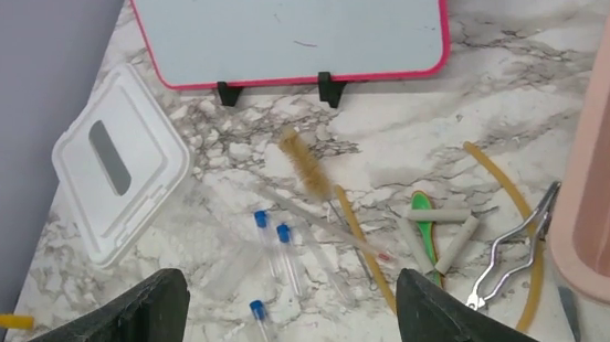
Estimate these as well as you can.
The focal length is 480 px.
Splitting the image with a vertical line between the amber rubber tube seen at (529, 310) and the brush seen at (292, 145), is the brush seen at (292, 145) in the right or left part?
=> left
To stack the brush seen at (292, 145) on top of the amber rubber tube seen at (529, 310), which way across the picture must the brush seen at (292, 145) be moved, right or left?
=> right
